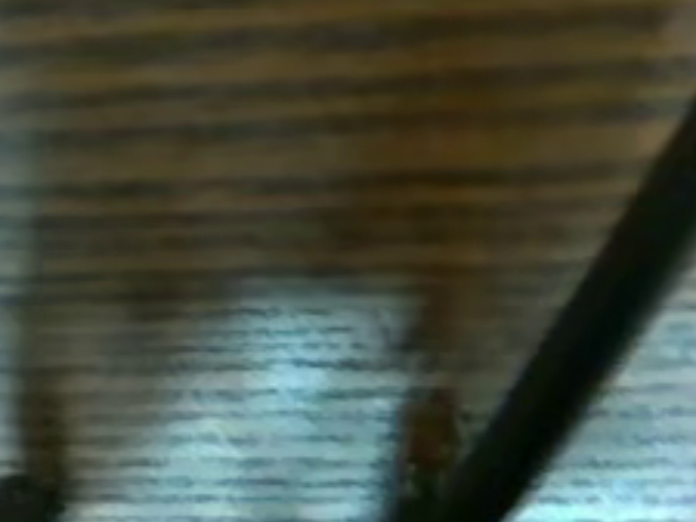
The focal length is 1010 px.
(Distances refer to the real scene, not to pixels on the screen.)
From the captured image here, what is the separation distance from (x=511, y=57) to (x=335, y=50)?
13mm

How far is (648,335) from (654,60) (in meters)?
0.03

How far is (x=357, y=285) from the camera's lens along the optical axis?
8.6 cm

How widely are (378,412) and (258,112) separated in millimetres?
31

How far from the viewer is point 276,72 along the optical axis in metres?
0.08

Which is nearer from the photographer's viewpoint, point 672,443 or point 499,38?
point 499,38

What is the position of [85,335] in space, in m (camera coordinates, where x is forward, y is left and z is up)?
(0.090, 0.024, -0.007)

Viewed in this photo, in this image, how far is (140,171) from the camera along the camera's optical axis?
0.265ft

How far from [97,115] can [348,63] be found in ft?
0.07

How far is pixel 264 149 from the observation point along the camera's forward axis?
7.9 cm

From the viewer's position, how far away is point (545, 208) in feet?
0.27

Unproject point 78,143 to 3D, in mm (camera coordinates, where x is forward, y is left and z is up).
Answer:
(79, 22, 10)

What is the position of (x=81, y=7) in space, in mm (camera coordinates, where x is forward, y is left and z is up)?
(73, 20, 19)

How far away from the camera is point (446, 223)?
3.25 inches

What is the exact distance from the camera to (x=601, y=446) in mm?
95

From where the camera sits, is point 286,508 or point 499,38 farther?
point 286,508

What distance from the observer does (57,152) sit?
8.0cm

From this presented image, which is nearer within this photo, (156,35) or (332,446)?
(156,35)

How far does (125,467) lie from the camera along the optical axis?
9.8 centimetres
